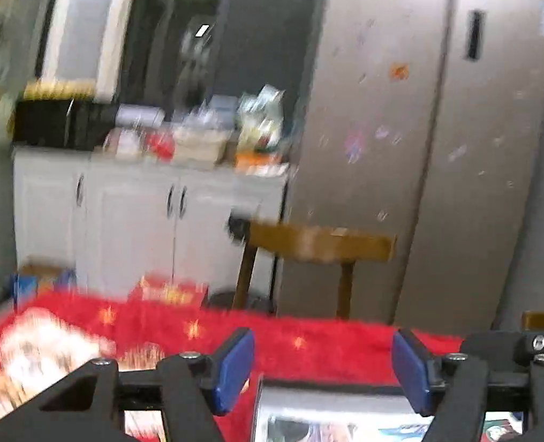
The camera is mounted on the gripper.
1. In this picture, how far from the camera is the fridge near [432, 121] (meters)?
I'd say 1.34 metres.
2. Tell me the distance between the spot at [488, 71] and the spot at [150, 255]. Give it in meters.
About 1.71 metres, straight-line.
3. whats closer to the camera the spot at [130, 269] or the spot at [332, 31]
The spot at [332, 31] is nearer.
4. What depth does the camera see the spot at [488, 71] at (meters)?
About 1.28 metres from the camera.
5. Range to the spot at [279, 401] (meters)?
About 0.37 metres.
